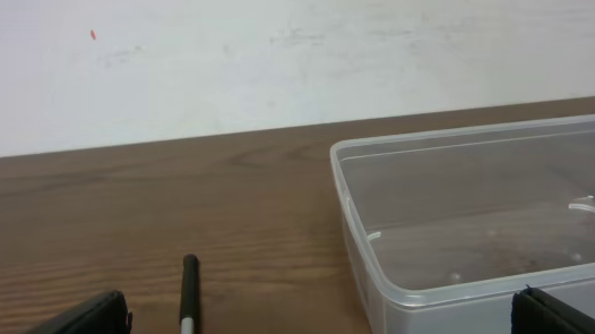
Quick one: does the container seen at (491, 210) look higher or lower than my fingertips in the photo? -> higher
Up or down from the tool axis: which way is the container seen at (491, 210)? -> down
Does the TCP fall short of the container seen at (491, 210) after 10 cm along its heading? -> yes
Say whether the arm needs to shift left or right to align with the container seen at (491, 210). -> right
